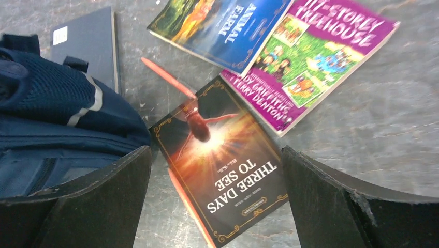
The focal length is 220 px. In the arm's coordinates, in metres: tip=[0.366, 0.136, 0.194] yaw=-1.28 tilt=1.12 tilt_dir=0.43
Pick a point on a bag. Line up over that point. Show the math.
Bag: at (57, 118)
Going straight down, the gripper lands at: (251, 162)
Error right in the image: about -0.173 m
Error up in the image: about 0.038 m
Image right, in the arm's axes = (cos(yaw), sin(yaw)) = (cos(-1.28), sin(-1.28)) = (0.287, -0.958)
Image up, in the arm's axes = (-sin(yaw), cos(yaw)) = (0.958, 0.287)
Move = error right * image right + error up * image up = -0.173 * (0.287, -0.958) + 0.038 * (0.958, 0.287) = (-0.013, 0.177) m
Goal = tip + move = (0.366, 0.136) + (-0.013, 0.177) = (0.353, 0.313) m
Distance to move = sqrt((-0.013)^2 + 0.177^2) = 0.177 m
Lined up already (within 0.02 m)? 0.177 >= 0.02, so no
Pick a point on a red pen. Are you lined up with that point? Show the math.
Red pen: at (168, 77)
Going straight down, the gripper lands at: (251, 162)
Error right in the image: about -0.132 m
Error up in the image: about 0.140 m
Image right, in the arm's axes = (cos(yaw), sin(yaw)) = (cos(-1.28), sin(-1.28)) = (0.287, -0.958)
Image up, in the arm's axes = (-sin(yaw), cos(yaw)) = (0.958, 0.287)
Move = error right * image right + error up * image up = -0.132 * (0.287, -0.958) + 0.140 * (0.958, 0.287) = (0.096, 0.167) m
Goal = tip + move = (0.366, 0.136) + (0.096, 0.167) = (0.462, 0.303) m
Distance to move = sqrt(0.096^2 + 0.167^2) = 0.193 m
Lined up (within 0.02 m)? 0.193 >= 0.02, so no
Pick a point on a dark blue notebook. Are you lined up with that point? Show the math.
Dark blue notebook: at (88, 42)
Going straight down, the gripper lands at: (251, 162)
Error right in the image: about -0.300 m
Error up in the image: about 0.230 m
Image right, in the arm's axes = (cos(yaw), sin(yaw)) = (cos(-1.28), sin(-1.28)) = (0.287, -0.958)
Image up, in the arm's axes = (-sin(yaw), cos(yaw)) = (0.958, 0.287)
Move = error right * image right + error up * image up = -0.300 * (0.287, -0.958) + 0.230 * (0.958, 0.287) = (0.134, 0.353) m
Goal = tip + move = (0.366, 0.136) + (0.134, 0.353) = (0.500, 0.489) m
Distance to move = sqrt(0.134^2 + 0.353^2) = 0.378 m
Lined up (within 0.02 m)? 0.378 >= 0.02, so no
